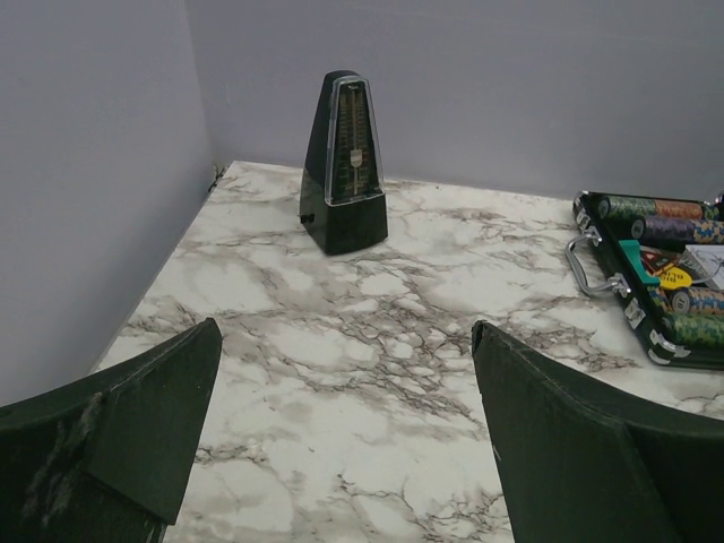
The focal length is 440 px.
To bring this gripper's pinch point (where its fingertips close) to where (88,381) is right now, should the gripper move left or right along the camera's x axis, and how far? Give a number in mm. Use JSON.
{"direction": "left", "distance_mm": 52}

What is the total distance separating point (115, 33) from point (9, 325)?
31.0cm

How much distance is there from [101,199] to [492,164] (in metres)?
0.54

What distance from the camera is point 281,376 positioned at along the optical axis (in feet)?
1.42

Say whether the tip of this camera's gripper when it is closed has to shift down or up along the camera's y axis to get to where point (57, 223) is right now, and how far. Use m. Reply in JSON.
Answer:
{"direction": "up", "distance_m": 0.068}

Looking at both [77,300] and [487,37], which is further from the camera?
[487,37]

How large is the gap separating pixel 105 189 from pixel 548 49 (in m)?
0.57

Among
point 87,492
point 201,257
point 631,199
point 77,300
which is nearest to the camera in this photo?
point 87,492

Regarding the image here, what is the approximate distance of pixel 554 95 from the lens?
61.8cm

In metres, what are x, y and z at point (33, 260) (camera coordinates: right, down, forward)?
(-0.288, -0.014, 0.381)

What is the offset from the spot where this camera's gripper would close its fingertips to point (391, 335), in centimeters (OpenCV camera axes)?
(3.5, 4.4, 33.1)

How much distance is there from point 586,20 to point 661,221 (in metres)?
0.28

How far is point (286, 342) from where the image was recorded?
18.28 inches

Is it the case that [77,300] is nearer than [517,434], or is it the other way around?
[517,434]

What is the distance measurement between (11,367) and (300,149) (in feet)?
1.60

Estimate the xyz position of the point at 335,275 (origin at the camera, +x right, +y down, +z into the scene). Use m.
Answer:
(-0.036, -0.002, 0.544)

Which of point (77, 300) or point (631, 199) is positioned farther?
point (631, 199)

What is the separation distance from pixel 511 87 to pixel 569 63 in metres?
0.08

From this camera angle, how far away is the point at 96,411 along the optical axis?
0.266ft

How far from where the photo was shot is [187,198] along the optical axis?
2.153 ft

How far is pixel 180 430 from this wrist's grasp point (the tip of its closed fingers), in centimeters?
5.8

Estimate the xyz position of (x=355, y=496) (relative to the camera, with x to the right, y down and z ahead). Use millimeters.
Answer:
(-7, 177, 355)

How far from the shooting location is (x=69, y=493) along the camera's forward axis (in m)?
0.07

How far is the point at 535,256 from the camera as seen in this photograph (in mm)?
598

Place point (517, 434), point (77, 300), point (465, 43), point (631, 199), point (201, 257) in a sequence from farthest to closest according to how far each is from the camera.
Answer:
point (631, 199), point (465, 43), point (201, 257), point (77, 300), point (517, 434)

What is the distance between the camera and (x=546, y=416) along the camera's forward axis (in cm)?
9.1

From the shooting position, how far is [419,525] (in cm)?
34.2
